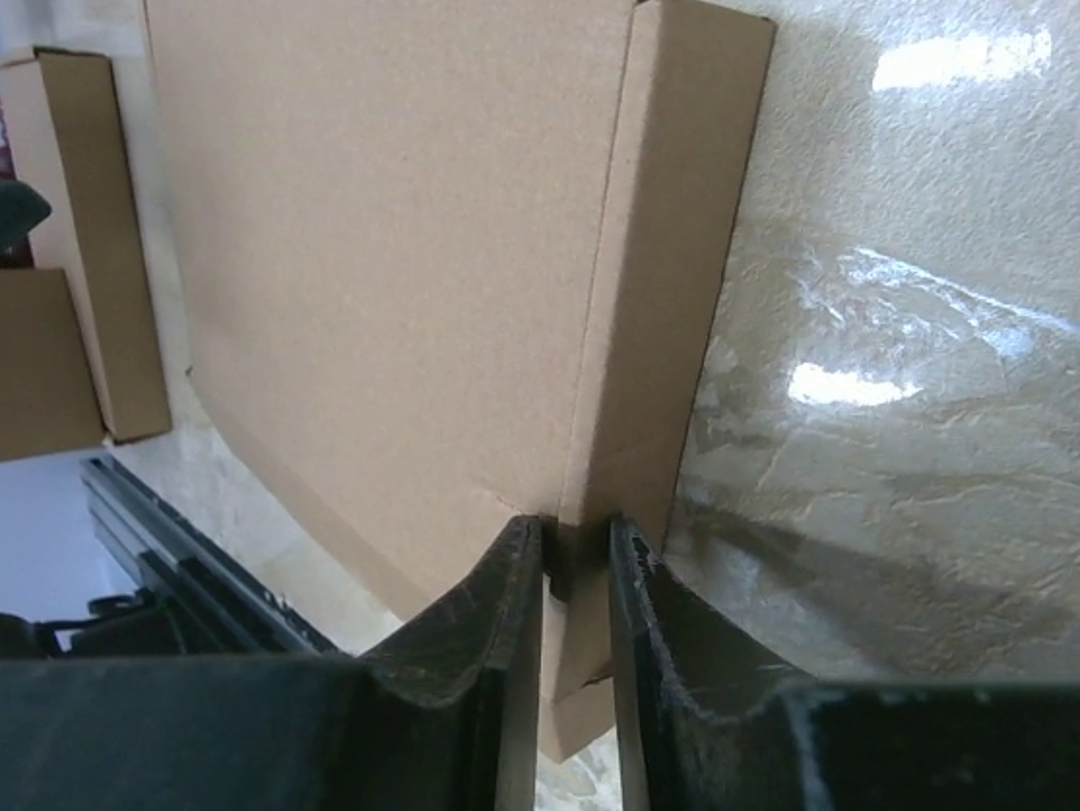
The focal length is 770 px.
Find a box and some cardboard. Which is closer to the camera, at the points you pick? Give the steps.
Box: at (59, 99), depth ~ 36.7 cm
Cardboard: at (20, 379), depth ~ 41.0 cm
Comparison: 36.7 < 41.0
Closer: box
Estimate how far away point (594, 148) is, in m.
0.116
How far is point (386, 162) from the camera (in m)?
0.157
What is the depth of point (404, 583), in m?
0.200
